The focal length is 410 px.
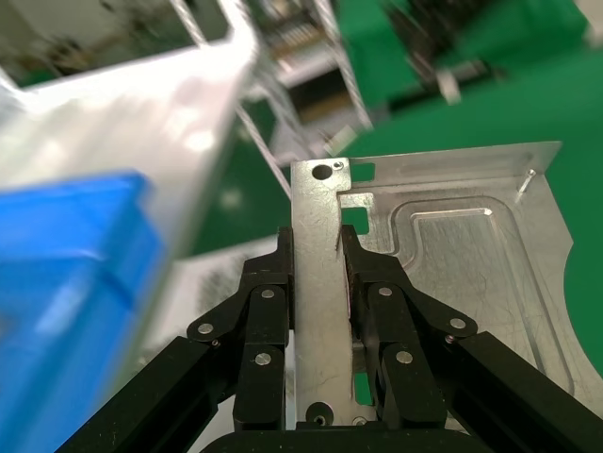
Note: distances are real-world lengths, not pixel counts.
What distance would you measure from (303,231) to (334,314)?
3.5 cm

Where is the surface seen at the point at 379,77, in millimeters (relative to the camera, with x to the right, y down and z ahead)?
(308, -593, 1652)

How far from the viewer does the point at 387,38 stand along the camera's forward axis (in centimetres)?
155.0

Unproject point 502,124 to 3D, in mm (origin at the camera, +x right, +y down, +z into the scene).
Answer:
(364, -185, 754)

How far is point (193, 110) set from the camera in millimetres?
502

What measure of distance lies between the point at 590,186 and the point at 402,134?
0.352m

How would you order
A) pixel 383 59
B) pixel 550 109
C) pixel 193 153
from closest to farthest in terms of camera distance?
pixel 193 153 < pixel 550 109 < pixel 383 59

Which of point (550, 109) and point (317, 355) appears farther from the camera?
point (550, 109)

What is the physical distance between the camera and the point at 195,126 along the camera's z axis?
470mm

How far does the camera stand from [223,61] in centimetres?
58.2

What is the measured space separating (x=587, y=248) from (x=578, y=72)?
423 millimetres

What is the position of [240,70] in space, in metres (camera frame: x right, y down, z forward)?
(-0.080, -0.205, 0.538)

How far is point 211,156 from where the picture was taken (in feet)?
1.366

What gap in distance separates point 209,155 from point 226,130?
0.054m

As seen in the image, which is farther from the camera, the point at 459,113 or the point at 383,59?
the point at 383,59

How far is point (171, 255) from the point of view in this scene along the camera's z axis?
338mm

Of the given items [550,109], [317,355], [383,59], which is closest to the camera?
[317,355]

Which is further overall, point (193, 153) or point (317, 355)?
point (193, 153)

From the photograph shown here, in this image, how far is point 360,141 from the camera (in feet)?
2.922

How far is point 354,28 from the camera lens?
1.538 meters

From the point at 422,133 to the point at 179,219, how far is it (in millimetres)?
609

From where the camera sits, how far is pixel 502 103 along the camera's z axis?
31.19 inches

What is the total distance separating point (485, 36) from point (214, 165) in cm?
153.6
